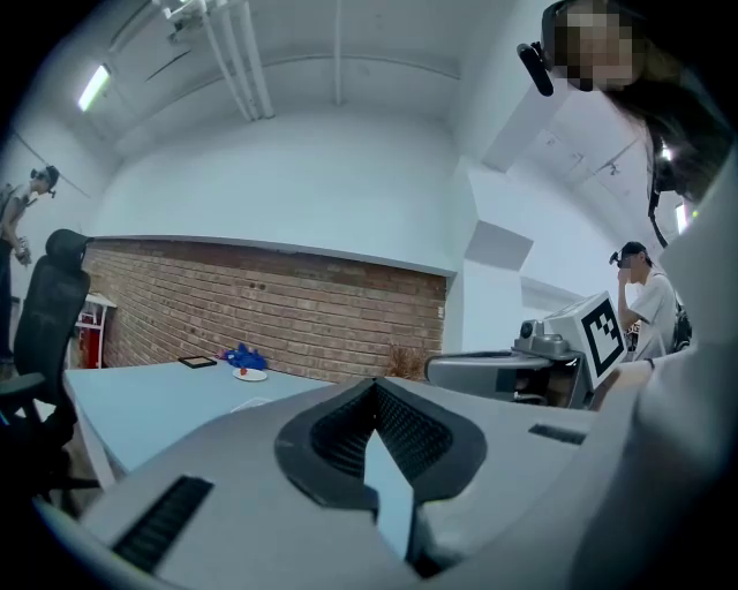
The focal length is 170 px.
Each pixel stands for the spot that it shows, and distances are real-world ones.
The point at (313, 241) and the point at (398, 285) sit about 52 cm from each other.
In camera coordinates, the point at (240, 179) has a depth of 90 cm.
Out of the point at (512, 233) and the point at (506, 386), closest to the camera is the point at (506, 386).
